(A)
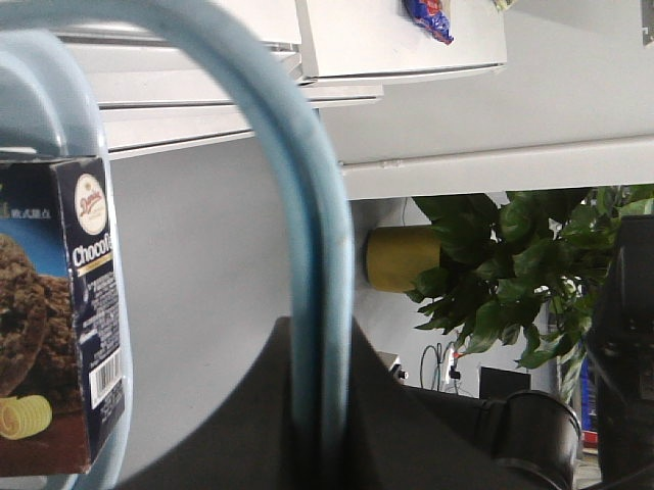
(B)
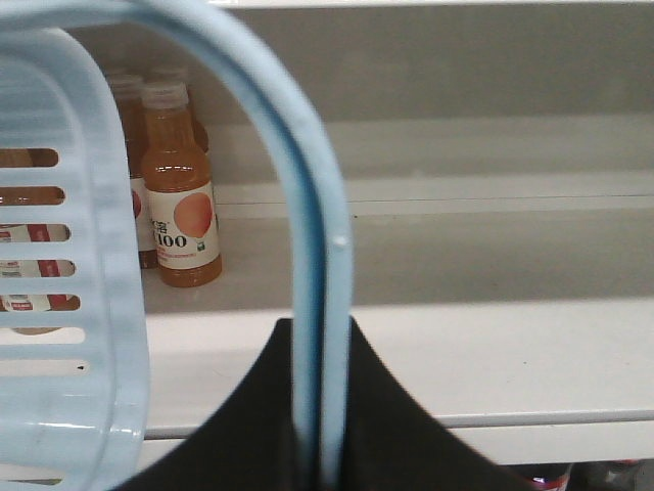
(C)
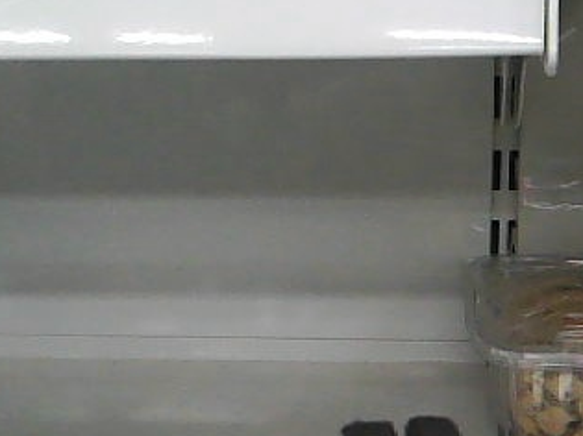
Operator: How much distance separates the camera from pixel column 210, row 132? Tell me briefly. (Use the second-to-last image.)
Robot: Somewhere near 0.614 m.
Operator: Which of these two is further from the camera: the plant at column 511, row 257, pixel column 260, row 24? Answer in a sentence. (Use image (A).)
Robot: That's the plant at column 511, row 257.
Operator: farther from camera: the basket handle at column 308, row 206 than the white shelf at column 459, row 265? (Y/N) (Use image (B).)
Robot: N
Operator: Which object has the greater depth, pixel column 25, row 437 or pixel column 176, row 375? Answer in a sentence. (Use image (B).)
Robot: I think pixel column 176, row 375.
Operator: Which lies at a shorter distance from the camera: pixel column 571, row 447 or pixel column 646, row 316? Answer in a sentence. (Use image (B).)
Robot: Pixel column 571, row 447 is nearer.
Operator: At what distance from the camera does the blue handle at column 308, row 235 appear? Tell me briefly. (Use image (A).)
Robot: 0.084 m or so.
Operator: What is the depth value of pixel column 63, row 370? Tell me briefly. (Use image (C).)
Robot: Approximately 0.691 m.
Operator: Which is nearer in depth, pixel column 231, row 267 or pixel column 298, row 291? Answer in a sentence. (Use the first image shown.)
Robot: That would be pixel column 298, row 291.
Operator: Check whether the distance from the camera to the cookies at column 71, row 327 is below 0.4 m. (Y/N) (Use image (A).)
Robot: Y
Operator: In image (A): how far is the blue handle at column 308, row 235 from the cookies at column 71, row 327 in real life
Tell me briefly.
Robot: Close to 0.146 m.
